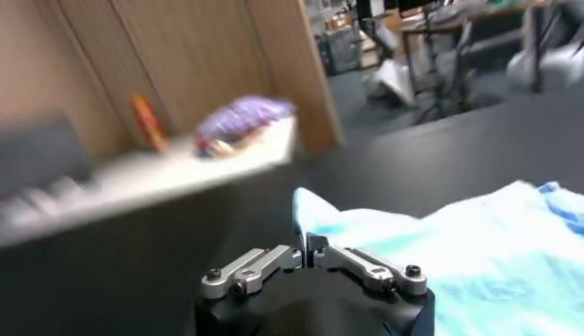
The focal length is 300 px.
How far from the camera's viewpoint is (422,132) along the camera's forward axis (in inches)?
20.94

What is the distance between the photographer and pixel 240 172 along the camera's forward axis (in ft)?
2.182

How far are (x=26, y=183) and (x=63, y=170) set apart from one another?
0.103 m

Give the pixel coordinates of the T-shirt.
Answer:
(456,260)

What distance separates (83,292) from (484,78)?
375.3 centimetres

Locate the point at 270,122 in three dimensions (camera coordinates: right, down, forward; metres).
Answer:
(-0.064, -0.133, 0.864)

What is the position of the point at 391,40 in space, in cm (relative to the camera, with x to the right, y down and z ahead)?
(114.3, -149.2, 346.7)

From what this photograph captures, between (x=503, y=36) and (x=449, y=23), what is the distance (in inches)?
73.46

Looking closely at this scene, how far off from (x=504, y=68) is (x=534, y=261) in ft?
12.661

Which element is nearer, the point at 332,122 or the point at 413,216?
the point at 413,216

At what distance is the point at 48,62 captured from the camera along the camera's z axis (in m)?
1.219

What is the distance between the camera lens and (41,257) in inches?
23.21

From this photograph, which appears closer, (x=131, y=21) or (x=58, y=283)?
(x=58, y=283)

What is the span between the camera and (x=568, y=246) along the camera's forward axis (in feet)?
0.766

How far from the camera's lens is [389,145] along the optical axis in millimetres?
531

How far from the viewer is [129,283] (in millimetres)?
411

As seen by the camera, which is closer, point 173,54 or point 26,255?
point 26,255

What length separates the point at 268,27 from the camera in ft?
3.664
